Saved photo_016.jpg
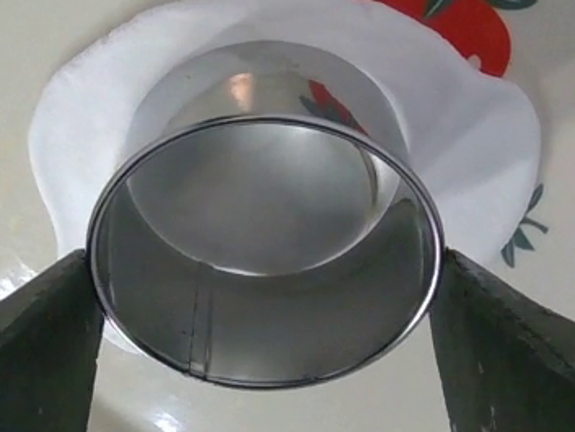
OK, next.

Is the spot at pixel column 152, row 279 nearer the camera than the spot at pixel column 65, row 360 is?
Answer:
no
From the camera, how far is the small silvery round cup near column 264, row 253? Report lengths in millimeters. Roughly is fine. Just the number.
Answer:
172
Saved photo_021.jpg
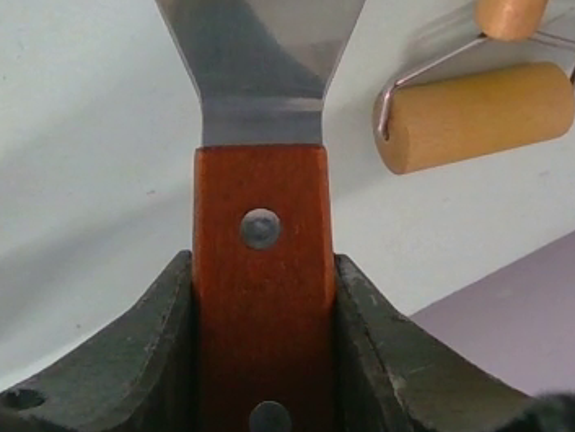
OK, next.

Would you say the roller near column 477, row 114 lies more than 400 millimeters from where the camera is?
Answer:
no
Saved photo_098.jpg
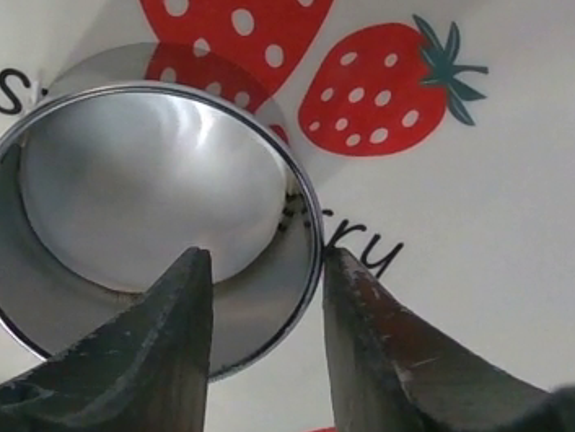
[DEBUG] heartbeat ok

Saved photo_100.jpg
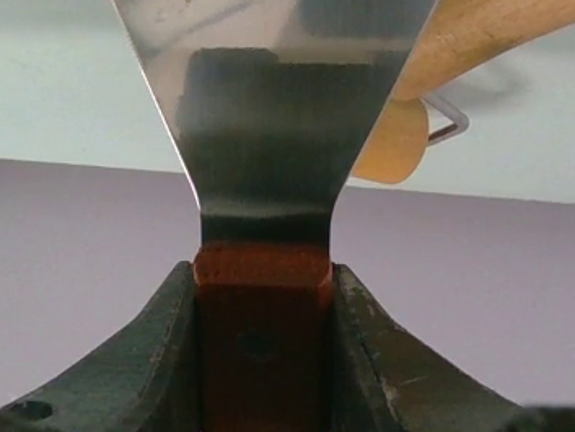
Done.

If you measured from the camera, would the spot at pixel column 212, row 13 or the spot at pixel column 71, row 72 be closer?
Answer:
spot at pixel column 212, row 13
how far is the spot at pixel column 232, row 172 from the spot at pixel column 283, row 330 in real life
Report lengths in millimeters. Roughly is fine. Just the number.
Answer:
27
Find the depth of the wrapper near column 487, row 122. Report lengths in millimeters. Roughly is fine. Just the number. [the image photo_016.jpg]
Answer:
167
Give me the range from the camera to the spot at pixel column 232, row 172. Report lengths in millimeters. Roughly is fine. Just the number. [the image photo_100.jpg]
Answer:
116
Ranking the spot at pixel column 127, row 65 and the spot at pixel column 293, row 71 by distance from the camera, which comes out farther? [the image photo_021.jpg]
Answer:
spot at pixel column 127, row 65
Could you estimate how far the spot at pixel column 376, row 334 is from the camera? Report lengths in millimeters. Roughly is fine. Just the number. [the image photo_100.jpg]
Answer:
97
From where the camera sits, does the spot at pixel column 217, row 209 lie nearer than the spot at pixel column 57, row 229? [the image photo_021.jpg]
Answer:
yes
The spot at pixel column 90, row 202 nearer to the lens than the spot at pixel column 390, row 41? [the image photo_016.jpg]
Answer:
no
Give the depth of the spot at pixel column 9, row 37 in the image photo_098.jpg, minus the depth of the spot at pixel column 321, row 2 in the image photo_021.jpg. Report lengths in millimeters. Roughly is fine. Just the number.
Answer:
39
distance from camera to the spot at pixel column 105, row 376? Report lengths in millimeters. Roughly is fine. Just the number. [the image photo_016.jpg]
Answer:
212
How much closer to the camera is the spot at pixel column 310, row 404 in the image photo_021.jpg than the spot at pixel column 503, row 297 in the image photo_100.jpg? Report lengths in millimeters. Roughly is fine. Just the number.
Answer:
397
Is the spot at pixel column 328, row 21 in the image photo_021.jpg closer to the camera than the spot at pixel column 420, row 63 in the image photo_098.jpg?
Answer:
yes
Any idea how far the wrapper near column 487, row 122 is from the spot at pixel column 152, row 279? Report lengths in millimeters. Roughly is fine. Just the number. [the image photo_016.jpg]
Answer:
87
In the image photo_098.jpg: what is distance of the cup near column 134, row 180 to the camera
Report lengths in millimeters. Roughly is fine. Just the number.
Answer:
166
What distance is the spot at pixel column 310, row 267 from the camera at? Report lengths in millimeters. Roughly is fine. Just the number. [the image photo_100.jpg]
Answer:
118
